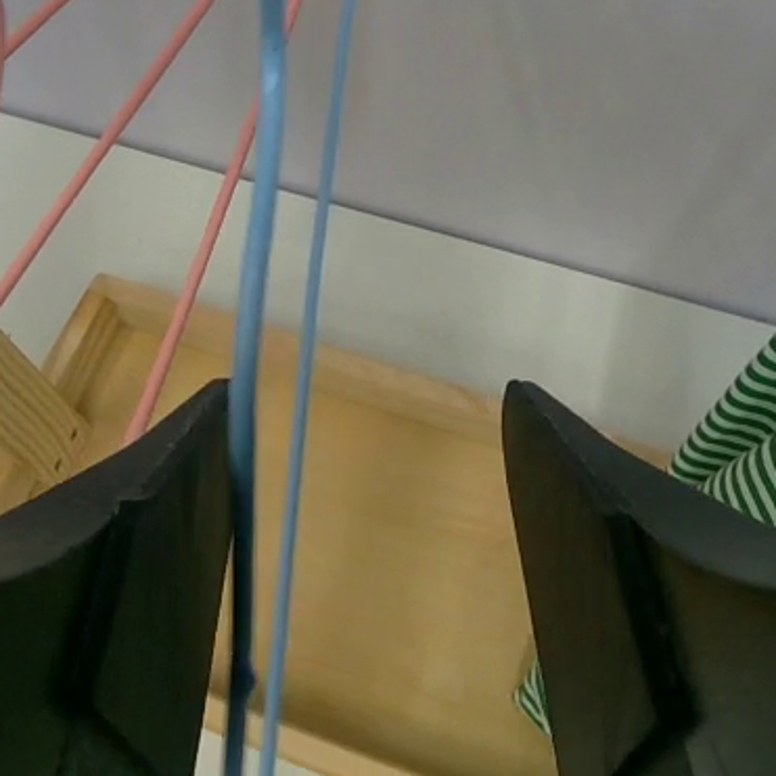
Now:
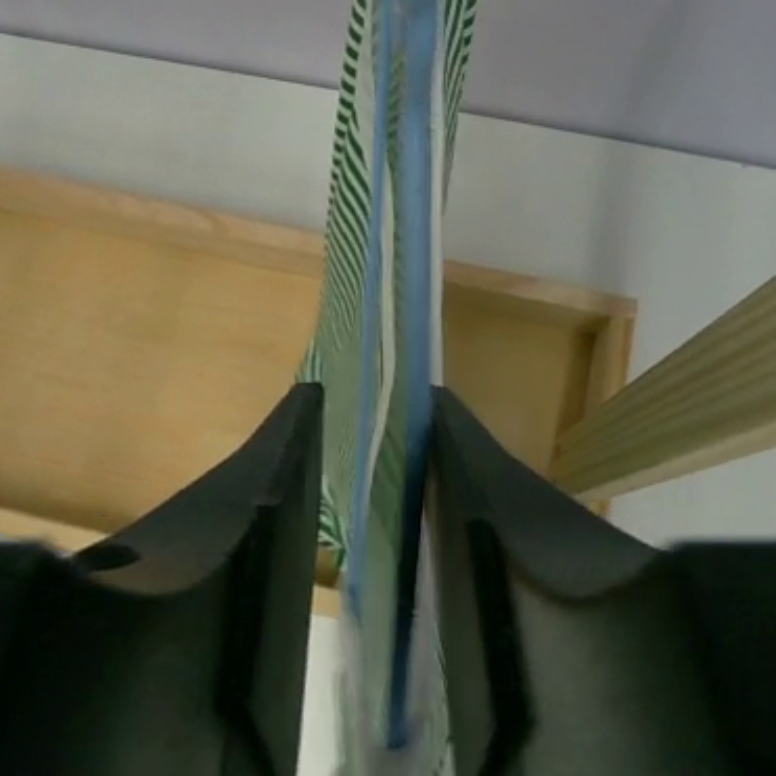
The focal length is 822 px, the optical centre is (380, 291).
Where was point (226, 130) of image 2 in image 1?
[464, 300]
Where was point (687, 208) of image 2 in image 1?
out of view
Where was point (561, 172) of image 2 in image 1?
out of view
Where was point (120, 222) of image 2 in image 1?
[367, 390]
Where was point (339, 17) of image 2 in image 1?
[618, 206]
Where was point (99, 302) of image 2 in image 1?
[331, 472]
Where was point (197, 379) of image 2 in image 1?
[436, 571]
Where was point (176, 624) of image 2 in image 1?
on the gripper
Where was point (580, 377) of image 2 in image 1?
out of view
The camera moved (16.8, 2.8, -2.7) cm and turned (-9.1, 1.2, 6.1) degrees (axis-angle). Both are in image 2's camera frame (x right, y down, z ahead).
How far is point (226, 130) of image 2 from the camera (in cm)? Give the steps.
Match in image 1: (464, 300)
Lens distortion: small
Without the rotation = (464, 300) rotated by (9.1, -1.2, -6.1) degrees = (441, 161)
Parallax in x = 441 − 226 = 215 px
Pixels from centre = 441 − 380 = 61 px
Depth = (focal length × move right − pixels from centre × move ahead) / parallax = (822 × 16.8 − 61 × (-2.7)) / 215 = (13809.6 − (-164.7)) / 215 = 13974.3 / 215 = 65.0 cm
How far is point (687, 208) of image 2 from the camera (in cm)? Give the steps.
Match in image 1: out of view, so can't triangulate
Depth by eye ≈ 62.9 cm
